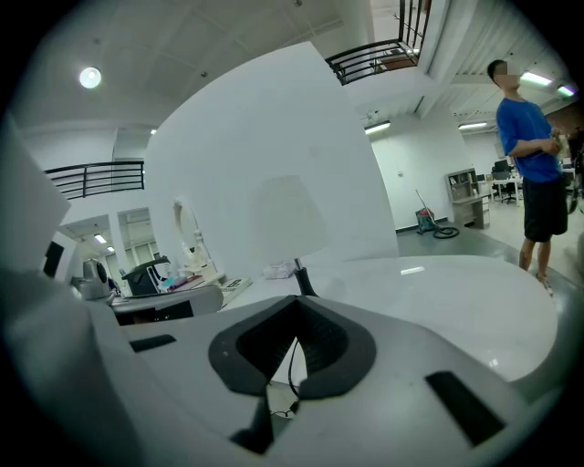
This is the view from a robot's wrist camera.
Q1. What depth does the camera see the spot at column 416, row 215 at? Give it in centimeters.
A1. approximately 243 cm

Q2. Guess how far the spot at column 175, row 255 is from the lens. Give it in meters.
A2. approximately 1.50 m

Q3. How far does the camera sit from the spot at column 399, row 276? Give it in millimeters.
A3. approximately 370 mm

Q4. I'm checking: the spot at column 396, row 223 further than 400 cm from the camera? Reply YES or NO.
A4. NO

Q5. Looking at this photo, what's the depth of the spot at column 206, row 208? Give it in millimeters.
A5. approximately 1029 mm

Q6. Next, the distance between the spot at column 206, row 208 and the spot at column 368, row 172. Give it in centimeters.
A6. approximately 116 cm

